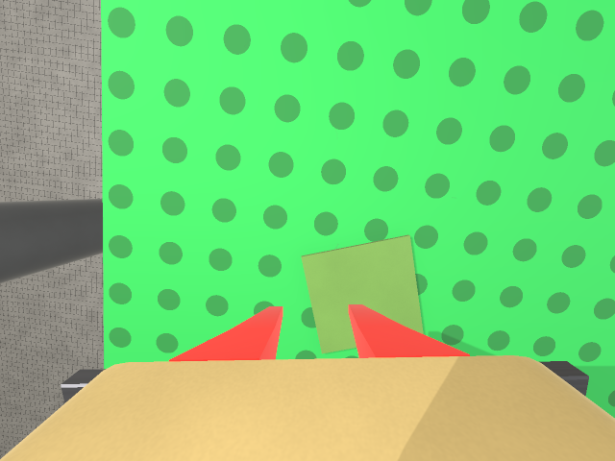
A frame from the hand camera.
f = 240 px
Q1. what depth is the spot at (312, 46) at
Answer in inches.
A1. 6.3 in.

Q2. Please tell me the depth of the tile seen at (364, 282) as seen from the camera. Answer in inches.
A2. Approximately 7.2 in.

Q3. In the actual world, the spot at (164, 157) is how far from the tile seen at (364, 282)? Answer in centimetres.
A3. roughly 17.5 cm

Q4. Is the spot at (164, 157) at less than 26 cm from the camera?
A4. yes

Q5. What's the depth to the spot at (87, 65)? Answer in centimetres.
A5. Estimated at 94.9 cm.

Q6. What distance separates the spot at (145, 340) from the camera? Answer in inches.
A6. That's 7.6 in.

